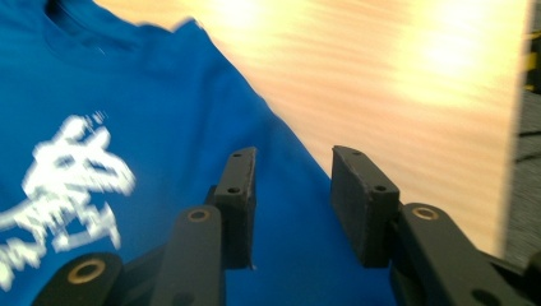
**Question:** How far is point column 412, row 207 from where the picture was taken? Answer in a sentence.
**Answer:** It's 7.1 cm away.

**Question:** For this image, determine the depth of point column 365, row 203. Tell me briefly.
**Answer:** Approximately 7.3 cm.

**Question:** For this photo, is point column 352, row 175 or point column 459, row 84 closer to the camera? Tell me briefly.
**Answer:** point column 352, row 175

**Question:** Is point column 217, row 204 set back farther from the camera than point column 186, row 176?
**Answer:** no

